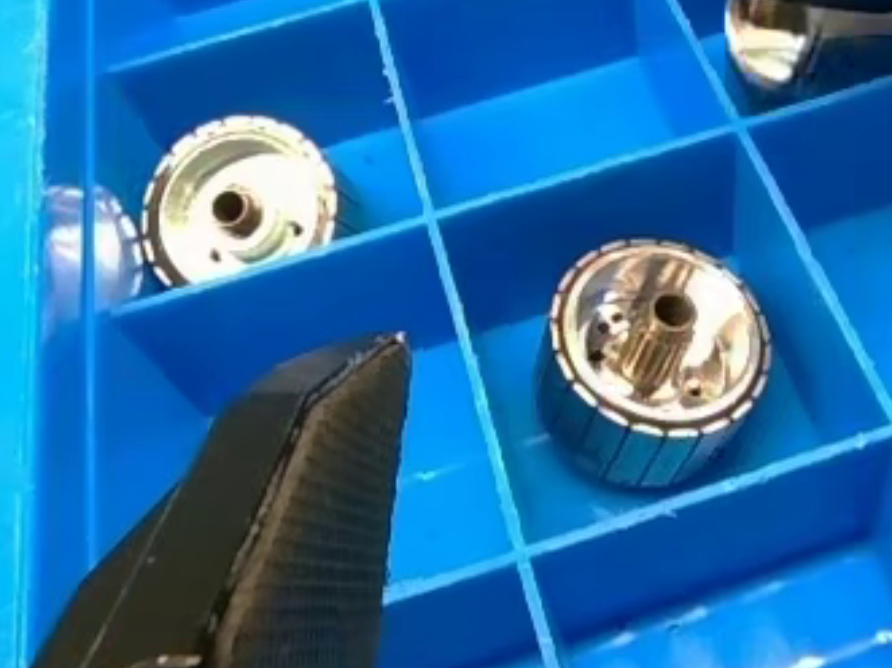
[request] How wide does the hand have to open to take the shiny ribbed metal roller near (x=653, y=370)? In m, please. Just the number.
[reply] 0.040
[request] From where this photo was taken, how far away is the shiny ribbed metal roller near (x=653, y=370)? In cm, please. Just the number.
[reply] 17.1
